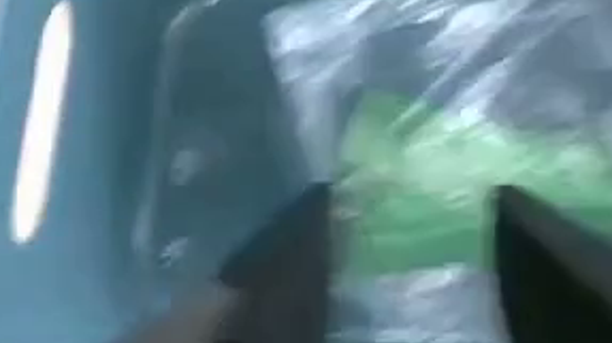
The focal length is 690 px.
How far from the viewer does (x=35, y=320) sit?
0.191 metres

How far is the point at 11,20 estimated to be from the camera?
0.154 m

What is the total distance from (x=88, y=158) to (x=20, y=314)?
5.6cm

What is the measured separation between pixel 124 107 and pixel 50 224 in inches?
2.48

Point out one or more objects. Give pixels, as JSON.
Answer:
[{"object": "green bandage", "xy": [480, 197]}, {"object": "clear bag", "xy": [555, 92]}]

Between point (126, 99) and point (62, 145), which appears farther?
point (126, 99)

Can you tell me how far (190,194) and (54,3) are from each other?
11.3cm

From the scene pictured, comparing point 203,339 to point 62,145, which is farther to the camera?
point 62,145

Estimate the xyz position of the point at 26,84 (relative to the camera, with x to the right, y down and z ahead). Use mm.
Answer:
(-65, -21, 164)

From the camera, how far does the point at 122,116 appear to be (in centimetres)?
24.3

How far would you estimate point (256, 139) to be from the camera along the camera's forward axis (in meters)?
0.274

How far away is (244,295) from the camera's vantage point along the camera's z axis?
0.071 meters

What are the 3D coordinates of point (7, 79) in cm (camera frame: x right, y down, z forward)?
(-6.6, -2.1, 15.6)

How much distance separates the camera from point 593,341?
0.236 ft

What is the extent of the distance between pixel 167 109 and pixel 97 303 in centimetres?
7.6

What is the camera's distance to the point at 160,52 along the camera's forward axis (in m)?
0.267

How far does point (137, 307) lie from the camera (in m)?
0.266

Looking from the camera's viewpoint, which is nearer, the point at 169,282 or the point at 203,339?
the point at 203,339
